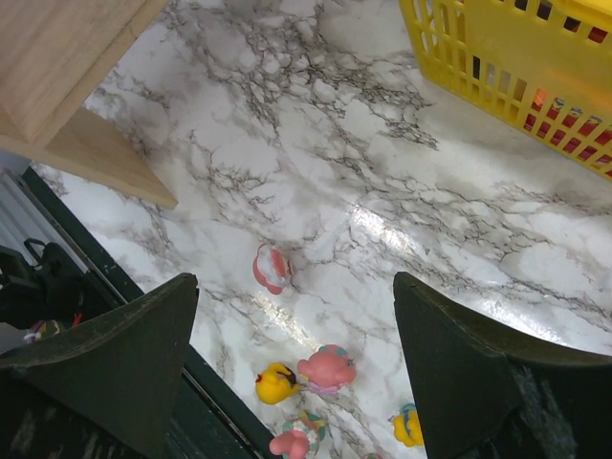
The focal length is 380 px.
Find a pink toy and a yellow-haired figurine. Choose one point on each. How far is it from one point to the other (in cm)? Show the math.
Pink toy: pixel (328, 370), depth ≈ 37.3 cm
Yellow-haired figurine: pixel (277, 384), depth ≈ 38.9 cm
Offset across the image ≈ 5.6 cm
Depth offset = 38.9 - 37.3 = 1.6 cm
Straight-line distance = sqrt(offset across the image^2 + depth offset^2) = sqrt(5.6^2 + 1.6^2) = 5.8 cm
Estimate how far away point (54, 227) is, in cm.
59.8
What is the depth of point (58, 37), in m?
0.341
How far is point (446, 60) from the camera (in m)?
0.370
